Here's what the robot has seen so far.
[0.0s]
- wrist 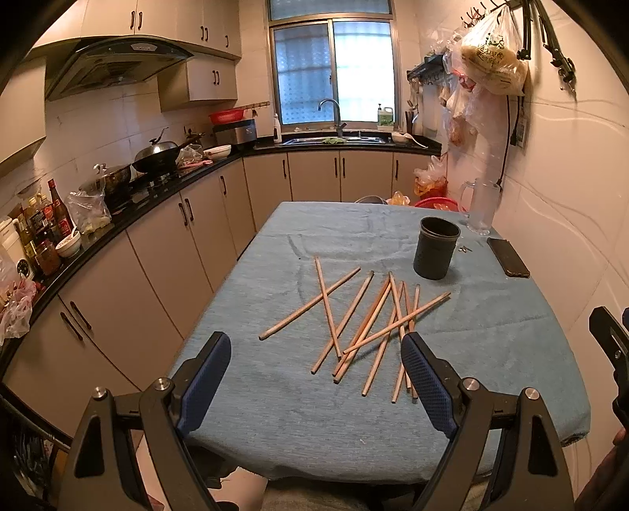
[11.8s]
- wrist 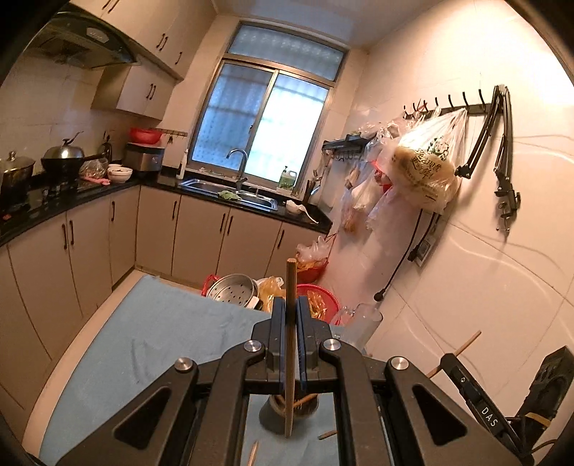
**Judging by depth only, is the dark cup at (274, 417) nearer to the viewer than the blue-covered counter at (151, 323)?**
yes

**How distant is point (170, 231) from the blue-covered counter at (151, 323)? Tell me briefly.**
roughly 117.2 cm

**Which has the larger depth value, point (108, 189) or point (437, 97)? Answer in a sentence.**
Point (108, 189) is more distant.

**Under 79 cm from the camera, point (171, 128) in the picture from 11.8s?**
no

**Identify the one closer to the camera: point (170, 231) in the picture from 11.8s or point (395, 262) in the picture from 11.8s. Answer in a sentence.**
Point (395, 262) in the picture from 11.8s is the nearer one.

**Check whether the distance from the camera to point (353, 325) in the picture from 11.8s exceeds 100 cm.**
no

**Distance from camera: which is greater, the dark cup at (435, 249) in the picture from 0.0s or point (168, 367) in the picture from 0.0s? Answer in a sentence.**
The farther one is point (168, 367) in the picture from 0.0s.

